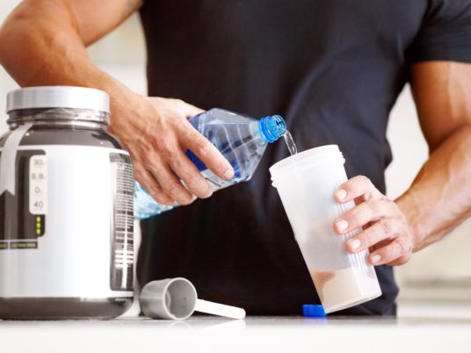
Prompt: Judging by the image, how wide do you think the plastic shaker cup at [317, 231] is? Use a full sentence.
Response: The width of the plastic shaker cup at [317, 231] is 0.07 meters.

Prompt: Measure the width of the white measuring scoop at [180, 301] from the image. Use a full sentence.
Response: From the image, the width of the white measuring scoop at [180, 301] is estimated at 0.04 meters.

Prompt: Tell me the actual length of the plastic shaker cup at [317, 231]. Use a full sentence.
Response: The real-world length of the plastic shaker cup at [317, 231] comes to approximately 0.18 meters.

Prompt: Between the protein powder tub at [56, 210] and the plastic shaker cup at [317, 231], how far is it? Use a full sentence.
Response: The segment joining the plastic shaker cup at [317, 231] and the protein powder tub at [56, 210] has a length of 0.36 meters.

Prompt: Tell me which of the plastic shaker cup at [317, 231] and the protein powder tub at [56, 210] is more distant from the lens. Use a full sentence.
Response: In terms of distance to the camera, between the plastic shaker cup at [317, 231] and the protein powder tub at [56, 210] the larger belongs to the plastic shaker cup.

